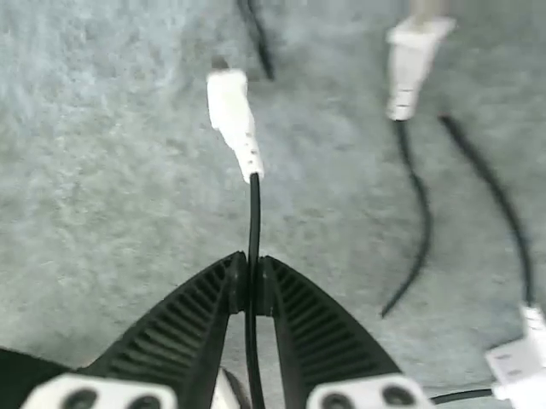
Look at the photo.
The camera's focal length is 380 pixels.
- What's the 3D distance the point at 49,256 to the point at 80,335? Tell me briefly.
- Just about 0.067 metres.
- What's the 3D distance the point at 150,38 to the point at 516,40? Tell me briefly.
- Just about 0.148 metres.
- What's the 3D distance the point at 176,172 to the point at 153,190? Tell me briefly.
- Just about 0.017 metres.
- Give me the range from the camera to the point at 176,172. Tell me briefly.
- Looks like 0.194 metres.
